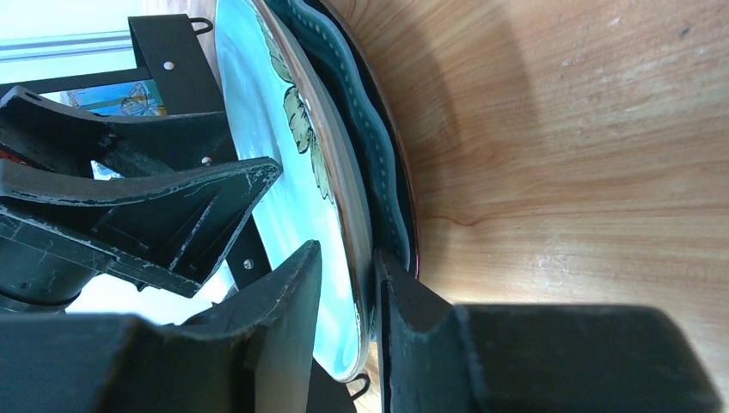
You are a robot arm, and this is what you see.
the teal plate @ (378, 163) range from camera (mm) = 139
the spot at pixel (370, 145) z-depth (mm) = 139
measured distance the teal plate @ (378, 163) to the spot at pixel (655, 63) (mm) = 84
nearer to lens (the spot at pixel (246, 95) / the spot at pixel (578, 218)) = spot at pixel (578, 218)
